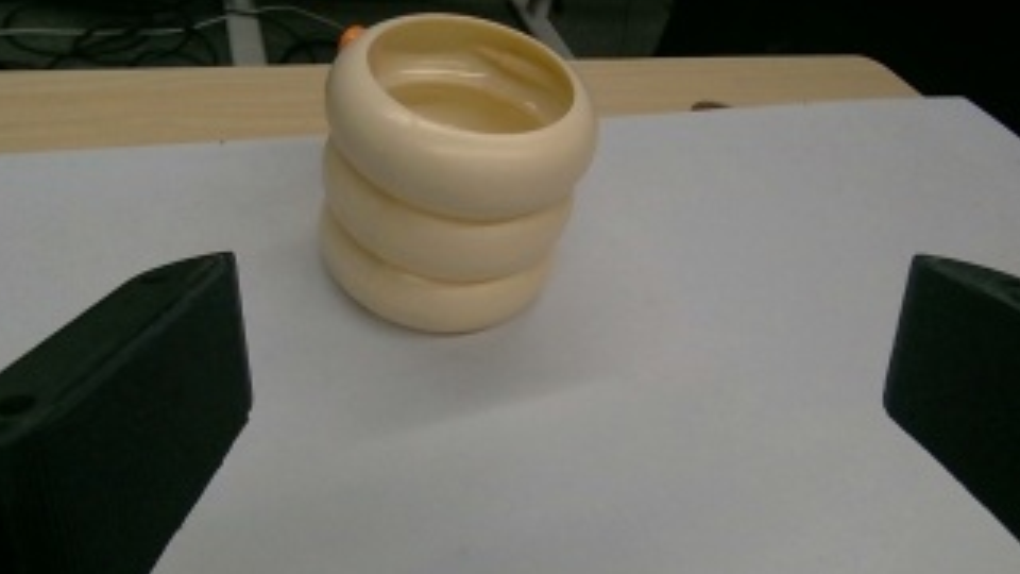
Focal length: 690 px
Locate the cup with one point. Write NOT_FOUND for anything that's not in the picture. (x=457, y=170)
